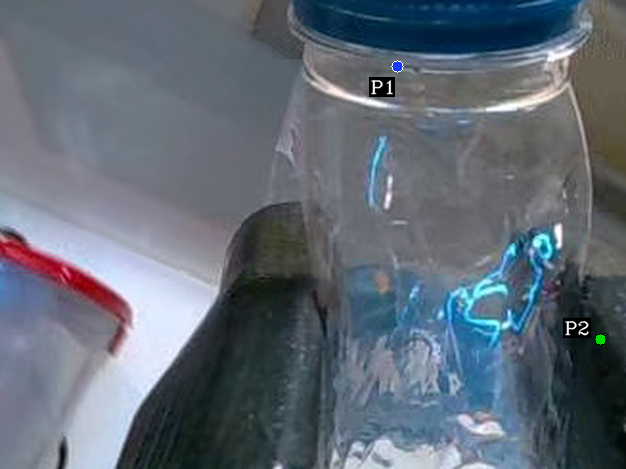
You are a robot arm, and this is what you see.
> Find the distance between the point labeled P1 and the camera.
6.9 centimetres
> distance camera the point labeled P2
7.3 centimetres
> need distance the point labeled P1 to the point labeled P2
3.2 centimetres
